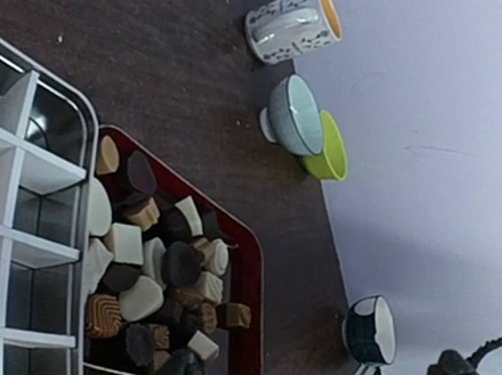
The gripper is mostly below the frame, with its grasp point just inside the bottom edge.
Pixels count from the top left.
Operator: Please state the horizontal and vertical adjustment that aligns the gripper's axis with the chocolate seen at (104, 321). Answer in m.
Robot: Left: 0.130 m, then down: 0.113 m
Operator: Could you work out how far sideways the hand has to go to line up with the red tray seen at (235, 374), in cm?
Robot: Left: 7.5 cm
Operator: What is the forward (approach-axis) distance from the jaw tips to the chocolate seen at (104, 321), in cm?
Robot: 11.0 cm
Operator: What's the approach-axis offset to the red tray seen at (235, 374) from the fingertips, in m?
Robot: 0.187 m
